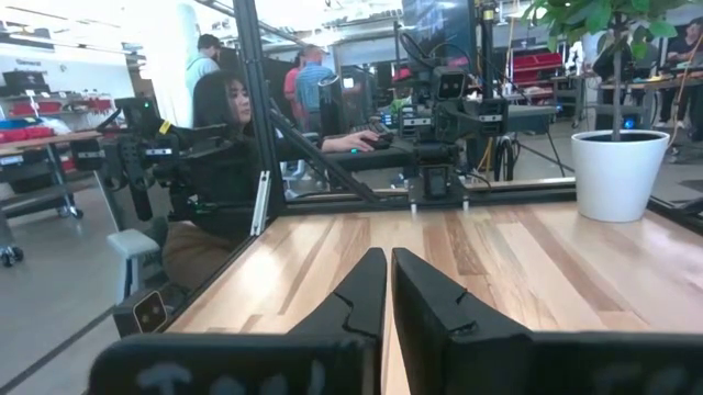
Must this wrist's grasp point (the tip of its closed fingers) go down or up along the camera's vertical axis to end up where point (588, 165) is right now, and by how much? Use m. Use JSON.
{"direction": "up", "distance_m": 0.077}

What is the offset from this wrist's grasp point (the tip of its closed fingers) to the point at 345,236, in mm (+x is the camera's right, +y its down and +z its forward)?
(-24, 49, 554)

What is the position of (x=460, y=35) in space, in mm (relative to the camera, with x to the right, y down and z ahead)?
(368, -561, 1215)

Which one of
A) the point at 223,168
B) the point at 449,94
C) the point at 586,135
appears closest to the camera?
the point at 449,94

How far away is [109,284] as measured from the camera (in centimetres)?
247.4

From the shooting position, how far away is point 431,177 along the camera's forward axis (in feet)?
2.460

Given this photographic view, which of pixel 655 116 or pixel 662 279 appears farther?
pixel 655 116

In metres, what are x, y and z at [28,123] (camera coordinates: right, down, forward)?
(-3.419, -0.805, 3.725)

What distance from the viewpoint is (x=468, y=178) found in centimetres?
80.4

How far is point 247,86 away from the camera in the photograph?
2.412ft

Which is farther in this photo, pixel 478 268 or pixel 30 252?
pixel 30 252

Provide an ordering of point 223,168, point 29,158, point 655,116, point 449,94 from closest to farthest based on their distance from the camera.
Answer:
1. point 449,94
2. point 223,168
3. point 29,158
4. point 655,116

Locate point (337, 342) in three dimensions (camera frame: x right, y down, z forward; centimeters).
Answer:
(-0.1, 1.4, 3.5)

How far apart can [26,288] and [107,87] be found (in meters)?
2.821

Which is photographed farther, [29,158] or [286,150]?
[29,158]

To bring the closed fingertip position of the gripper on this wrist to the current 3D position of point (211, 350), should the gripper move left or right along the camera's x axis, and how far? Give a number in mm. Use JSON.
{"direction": "left", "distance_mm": 25}

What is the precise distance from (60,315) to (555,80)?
5309mm

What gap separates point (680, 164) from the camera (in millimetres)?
3796

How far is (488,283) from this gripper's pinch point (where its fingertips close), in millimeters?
396

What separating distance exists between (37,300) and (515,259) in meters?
3.034

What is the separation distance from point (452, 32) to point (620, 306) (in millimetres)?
1108

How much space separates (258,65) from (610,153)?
2.144 feet

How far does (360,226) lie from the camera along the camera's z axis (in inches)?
27.75

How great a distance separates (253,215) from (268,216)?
47 mm

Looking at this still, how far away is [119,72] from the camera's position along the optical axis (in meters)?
4.472

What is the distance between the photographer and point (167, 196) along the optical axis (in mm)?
877

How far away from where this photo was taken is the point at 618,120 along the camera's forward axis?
58.7cm
